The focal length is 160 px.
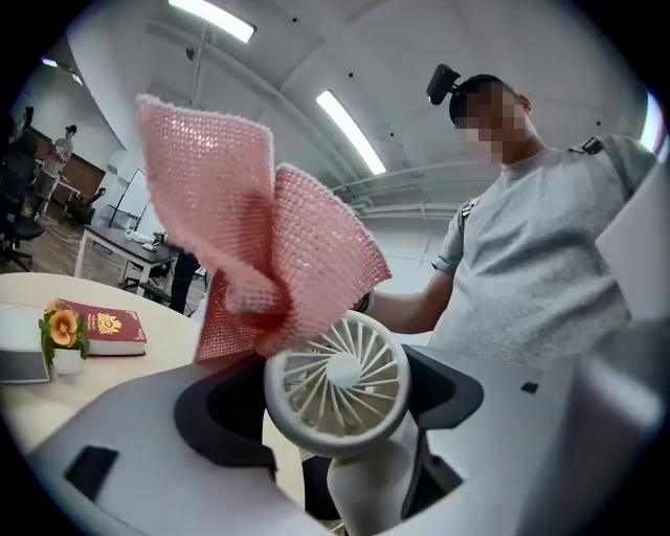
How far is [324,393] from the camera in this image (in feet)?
0.27

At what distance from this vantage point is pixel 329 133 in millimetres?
2285

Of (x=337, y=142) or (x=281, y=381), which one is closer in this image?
(x=281, y=381)

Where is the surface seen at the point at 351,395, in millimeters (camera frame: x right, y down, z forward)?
(10, 76, 83)

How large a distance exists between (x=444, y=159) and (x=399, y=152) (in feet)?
2.46

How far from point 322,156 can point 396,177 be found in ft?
4.66

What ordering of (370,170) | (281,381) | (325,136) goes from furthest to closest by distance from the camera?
(370,170)
(325,136)
(281,381)

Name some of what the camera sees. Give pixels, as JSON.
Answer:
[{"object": "pink cloth", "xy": [261, 251]}]

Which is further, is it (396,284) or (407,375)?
(396,284)

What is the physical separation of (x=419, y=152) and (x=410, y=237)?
1485 mm

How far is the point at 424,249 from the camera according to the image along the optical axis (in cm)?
251.1

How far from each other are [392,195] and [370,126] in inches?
55.50

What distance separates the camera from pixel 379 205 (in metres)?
2.98

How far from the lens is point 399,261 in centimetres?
275.7

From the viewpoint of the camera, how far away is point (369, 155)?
1.75 meters

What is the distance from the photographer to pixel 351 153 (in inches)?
101.51

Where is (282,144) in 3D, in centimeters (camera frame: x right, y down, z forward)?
(-109.3, -266.0, 272.1)

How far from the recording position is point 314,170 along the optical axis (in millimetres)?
3239
